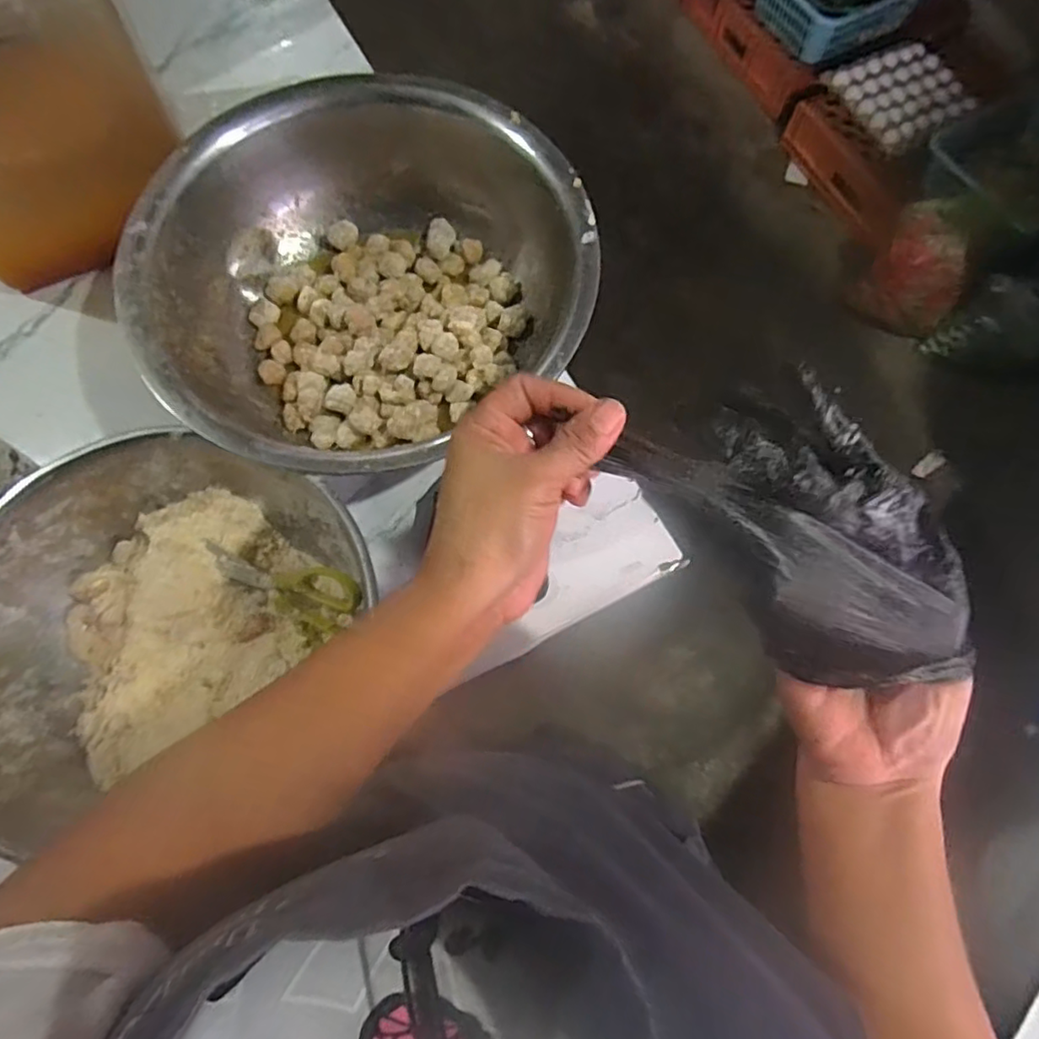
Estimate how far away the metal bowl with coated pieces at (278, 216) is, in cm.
59.9
